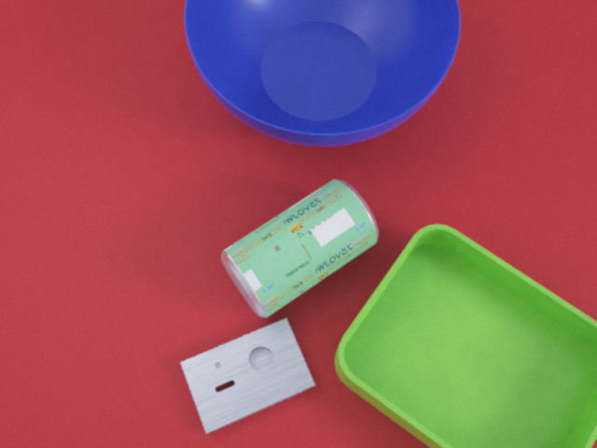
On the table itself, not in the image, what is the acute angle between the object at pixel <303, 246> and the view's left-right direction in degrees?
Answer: 35
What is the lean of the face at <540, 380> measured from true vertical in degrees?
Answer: 90
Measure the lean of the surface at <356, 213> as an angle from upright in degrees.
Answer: 72
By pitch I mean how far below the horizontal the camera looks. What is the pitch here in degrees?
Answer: 70
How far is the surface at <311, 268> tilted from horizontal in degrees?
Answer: 50
